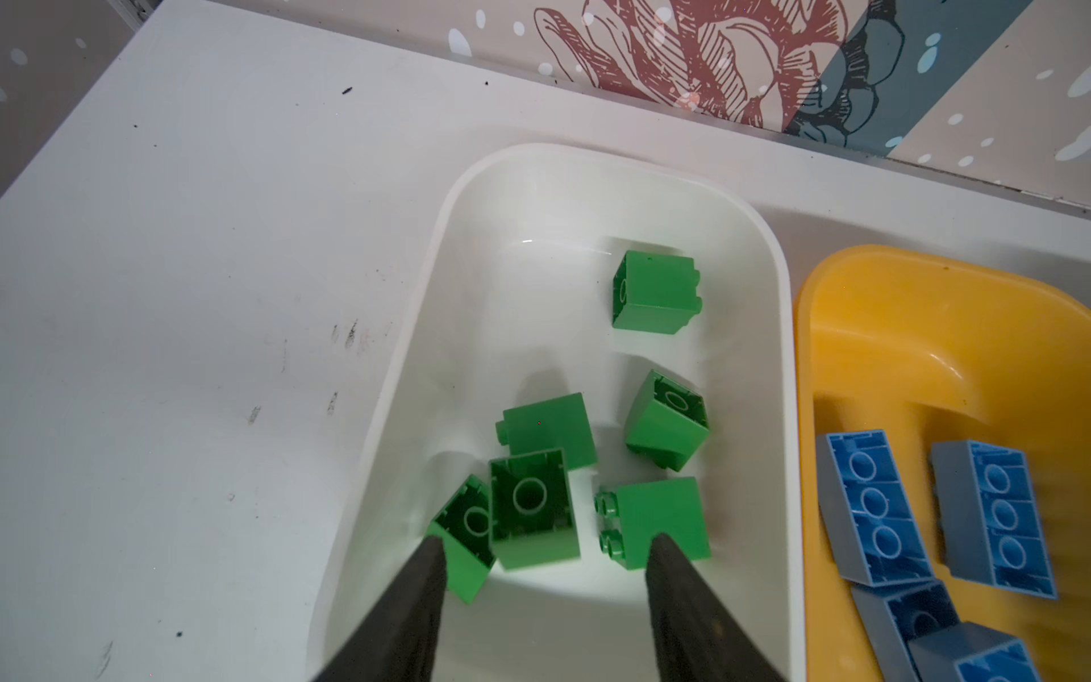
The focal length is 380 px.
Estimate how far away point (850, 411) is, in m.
0.223
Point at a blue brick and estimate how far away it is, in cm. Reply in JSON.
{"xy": [873, 531], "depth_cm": 18.3}
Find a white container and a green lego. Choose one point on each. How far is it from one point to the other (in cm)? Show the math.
White container: at (509, 337), depth ~ 22.4 cm
Green lego: at (657, 302), depth ~ 20.4 cm
Offset across the image ~ 8.2 cm
Depth offset = 22.4 - 20.4 = 2.0 cm
Straight-line distance = sqrt(offset across the image**2 + depth offset**2) = sqrt(8.2**2 + 2.0**2) = 8.4 cm
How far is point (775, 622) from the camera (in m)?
0.138
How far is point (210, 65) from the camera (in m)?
0.280
